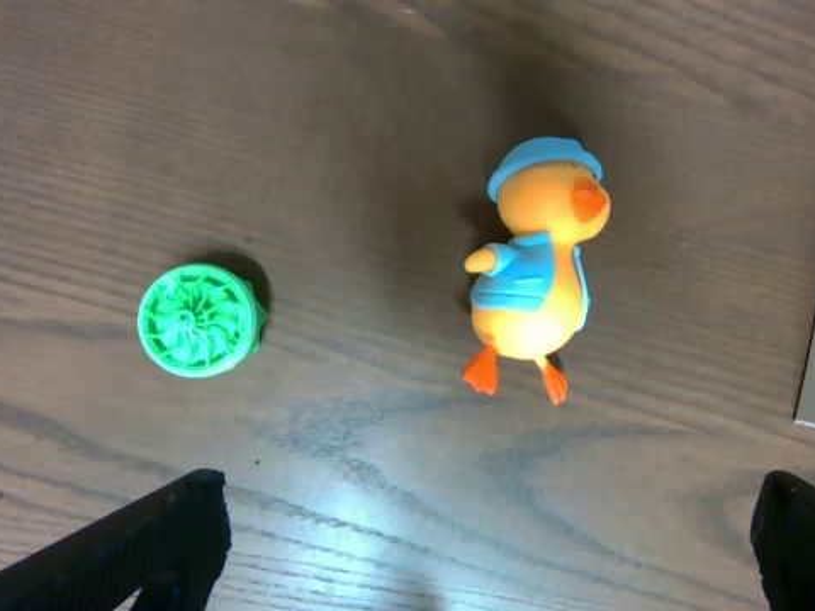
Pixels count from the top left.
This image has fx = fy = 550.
Q: Please report the left/right offset of the small green disc from the gripper. Give it in meters. A rough figure will do. Return JSON. Positive means right.
A: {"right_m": -0.13}
Q: What's the depth of the small green disc in this frame? Give it in meters. A rough figure will do. Return JSON.
A: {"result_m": 0.25}
